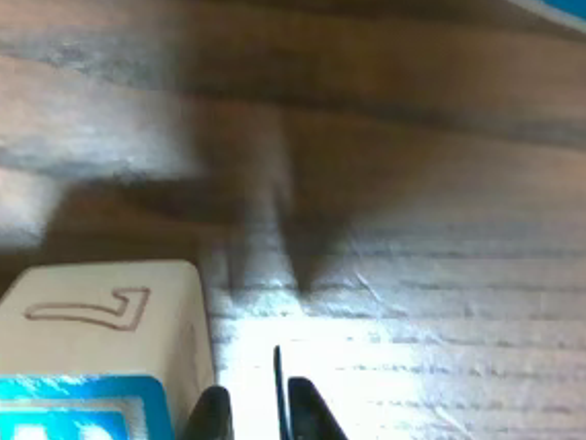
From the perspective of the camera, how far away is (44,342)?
8.9 cm

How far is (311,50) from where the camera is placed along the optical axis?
0.310ft

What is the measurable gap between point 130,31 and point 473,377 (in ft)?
0.26

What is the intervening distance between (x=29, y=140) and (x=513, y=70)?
2.85 inches

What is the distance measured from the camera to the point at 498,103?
9.7cm

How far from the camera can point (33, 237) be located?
107 millimetres

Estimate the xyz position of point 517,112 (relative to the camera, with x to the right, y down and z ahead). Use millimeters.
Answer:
(32, -16, 98)

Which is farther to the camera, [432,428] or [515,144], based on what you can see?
[432,428]

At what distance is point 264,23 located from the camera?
0.306 feet

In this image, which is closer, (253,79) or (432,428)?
(253,79)

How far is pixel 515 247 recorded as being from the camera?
106mm

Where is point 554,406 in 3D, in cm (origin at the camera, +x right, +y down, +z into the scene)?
(4.4, 3.1, 11.8)

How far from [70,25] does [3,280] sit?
0.04m

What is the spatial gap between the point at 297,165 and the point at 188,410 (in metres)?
0.04

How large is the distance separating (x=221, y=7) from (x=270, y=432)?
7.4 cm

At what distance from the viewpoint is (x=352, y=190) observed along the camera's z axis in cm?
10.3

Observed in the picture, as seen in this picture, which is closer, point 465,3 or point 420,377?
point 465,3

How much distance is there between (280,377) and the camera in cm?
11.7

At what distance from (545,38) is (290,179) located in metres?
0.04

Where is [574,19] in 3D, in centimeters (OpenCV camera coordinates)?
(2.7, -1.9, 6.5)

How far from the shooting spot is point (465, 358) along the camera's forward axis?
11.4 centimetres
